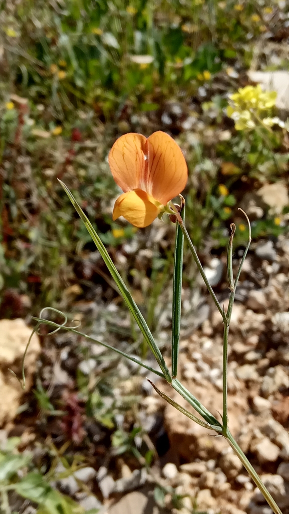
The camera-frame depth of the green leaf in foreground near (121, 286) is 8.5 cm.
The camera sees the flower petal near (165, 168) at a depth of 9.0 cm.
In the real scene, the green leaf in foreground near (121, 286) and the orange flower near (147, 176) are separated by 2.4 cm, point to point.
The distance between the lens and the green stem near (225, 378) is 8.4 cm.
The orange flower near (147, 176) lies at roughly 9.5 cm from the camera.
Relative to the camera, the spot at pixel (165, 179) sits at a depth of 9.1 cm.
